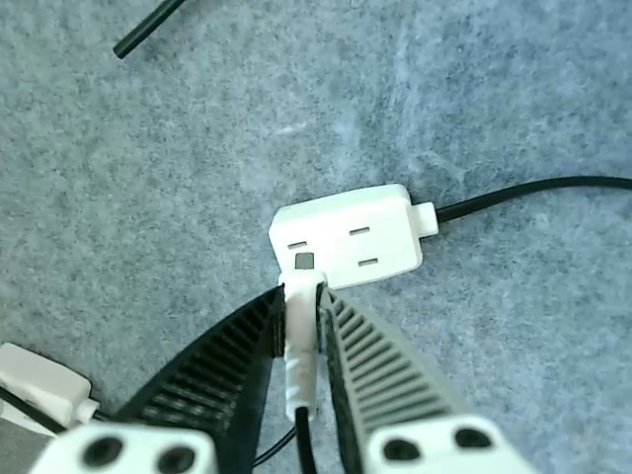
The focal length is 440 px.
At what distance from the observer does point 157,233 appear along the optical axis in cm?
18.9

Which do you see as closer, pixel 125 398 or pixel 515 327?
pixel 515 327

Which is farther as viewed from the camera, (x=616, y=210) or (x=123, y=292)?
(x=123, y=292)

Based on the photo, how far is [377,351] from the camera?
0.100 m

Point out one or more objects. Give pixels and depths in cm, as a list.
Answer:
- white rectangular outlet block (347, 234): 15.0 cm
- slim white plug (299, 355): 13.0 cm

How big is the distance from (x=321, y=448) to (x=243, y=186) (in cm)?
13.1

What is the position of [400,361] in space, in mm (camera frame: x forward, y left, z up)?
(96, -18, -27)

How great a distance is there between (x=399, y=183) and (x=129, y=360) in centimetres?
15.5

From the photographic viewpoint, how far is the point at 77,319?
214 mm

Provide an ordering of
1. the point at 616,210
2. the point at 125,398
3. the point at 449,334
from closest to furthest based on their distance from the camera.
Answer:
the point at 616,210
the point at 449,334
the point at 125,398

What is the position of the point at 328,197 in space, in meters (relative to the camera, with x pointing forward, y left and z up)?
(0.166, -0.005, 0.015)

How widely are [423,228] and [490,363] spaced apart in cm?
7.0

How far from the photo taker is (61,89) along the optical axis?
17.4 centimetres

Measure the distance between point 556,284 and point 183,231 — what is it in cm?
14.7

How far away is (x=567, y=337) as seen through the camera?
0.562 ft

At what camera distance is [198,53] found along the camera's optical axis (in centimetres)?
15.9

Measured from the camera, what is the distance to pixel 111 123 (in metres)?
0.175

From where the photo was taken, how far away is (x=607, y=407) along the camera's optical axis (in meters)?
0.179
